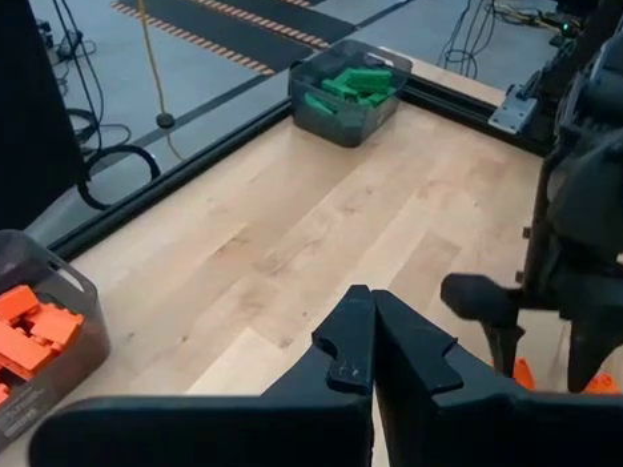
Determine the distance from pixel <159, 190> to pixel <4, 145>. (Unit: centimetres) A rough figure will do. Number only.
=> 122
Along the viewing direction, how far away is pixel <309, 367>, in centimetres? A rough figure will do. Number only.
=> 7
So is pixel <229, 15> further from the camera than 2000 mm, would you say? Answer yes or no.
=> yes
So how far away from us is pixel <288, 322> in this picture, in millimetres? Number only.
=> 454
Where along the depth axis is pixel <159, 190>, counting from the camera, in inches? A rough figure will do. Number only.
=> 22
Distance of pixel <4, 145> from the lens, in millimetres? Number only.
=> 1442
